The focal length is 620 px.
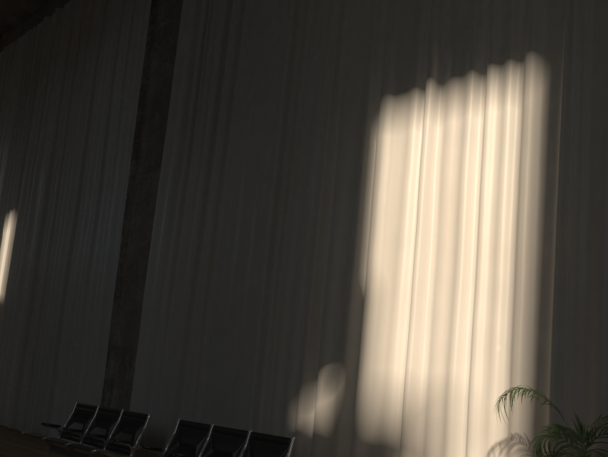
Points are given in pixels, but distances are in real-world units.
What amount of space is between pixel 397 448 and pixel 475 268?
185 centimetres

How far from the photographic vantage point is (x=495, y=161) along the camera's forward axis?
5.80m

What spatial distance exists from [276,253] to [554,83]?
3.46 meters

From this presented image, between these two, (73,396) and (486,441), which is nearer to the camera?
(486,441)

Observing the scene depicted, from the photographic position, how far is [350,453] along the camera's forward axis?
20.0 ft

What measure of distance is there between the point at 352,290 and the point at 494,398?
1.93 m

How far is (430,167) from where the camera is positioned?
625cm

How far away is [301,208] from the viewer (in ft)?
24.4

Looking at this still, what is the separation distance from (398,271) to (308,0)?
3924mm

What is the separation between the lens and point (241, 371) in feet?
24.3

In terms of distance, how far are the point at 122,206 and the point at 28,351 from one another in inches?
141

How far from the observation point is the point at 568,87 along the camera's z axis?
545cm

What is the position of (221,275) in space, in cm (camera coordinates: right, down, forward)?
(-107, 62, 813)

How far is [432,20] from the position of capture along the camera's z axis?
261 inches

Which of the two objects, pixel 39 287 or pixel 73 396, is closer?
pixel 73 396

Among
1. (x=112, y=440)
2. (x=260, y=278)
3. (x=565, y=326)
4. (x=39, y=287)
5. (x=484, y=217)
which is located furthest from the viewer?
(x=39, y=287)

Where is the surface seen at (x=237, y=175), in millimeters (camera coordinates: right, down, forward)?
(-862, -679, 8358)

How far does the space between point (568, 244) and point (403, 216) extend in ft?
5.57

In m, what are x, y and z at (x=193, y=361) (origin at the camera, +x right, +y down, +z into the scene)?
(-1.47, 1.75, 8.12)

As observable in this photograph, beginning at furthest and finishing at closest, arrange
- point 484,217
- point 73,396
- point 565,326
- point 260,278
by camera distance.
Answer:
1. point 73,396
2. point 260,278
3. point 484,217
4. point 565,326

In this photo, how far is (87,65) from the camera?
483 inches

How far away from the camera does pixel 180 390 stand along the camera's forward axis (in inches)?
321

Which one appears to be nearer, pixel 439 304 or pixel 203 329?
pixel 439 304
